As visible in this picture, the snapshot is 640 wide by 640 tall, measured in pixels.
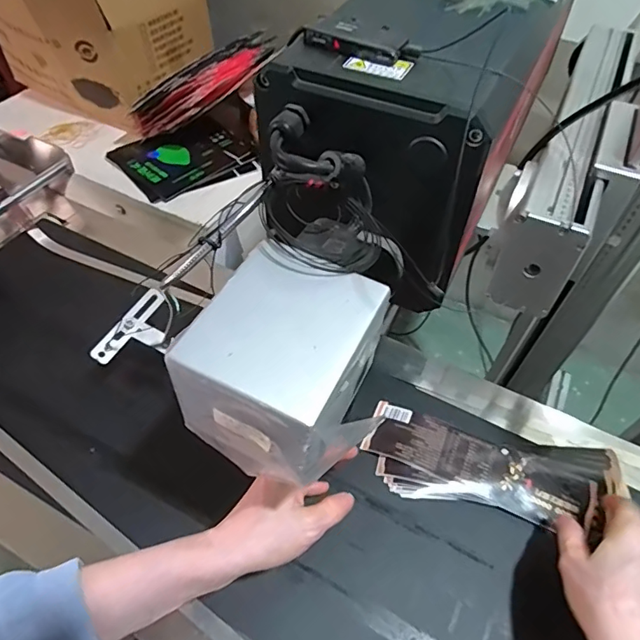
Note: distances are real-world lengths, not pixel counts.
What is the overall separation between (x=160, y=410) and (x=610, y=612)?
426 millimetres

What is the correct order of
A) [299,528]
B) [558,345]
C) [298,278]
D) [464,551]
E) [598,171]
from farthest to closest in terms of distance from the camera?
[558,345] > [598,171] > [464,551] > [299,528] > [298,278]

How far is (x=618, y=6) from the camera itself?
1026mm

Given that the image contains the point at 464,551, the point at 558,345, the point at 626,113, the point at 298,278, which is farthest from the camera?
the point at 558,345

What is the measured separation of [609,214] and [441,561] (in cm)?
40.1

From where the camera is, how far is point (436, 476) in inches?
19.54

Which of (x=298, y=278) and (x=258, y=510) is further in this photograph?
(x=258, y=510)

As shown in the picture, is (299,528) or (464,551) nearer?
(299,528)

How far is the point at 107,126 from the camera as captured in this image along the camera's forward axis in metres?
1.059

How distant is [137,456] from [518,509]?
385 mm

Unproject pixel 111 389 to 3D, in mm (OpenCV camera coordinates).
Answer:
(-231, 76, 545)

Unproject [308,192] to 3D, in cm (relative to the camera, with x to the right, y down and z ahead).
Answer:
(-0.8, -9.6, 37.0)

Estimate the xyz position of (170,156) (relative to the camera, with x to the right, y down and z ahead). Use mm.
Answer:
(-306, -336, 1011)

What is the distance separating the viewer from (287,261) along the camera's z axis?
1.074 ft

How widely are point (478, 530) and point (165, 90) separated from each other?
0.885 meters

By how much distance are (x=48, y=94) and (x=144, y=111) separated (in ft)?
1.077

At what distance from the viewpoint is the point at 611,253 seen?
0.579 meters

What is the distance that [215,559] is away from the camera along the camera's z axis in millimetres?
368

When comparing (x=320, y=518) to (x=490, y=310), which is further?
(x=490, y=310)

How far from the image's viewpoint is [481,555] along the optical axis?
461 millimetres

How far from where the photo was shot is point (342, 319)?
11.98 inches

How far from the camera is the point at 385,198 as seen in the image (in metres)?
0.367

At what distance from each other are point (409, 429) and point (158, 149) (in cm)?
81.6
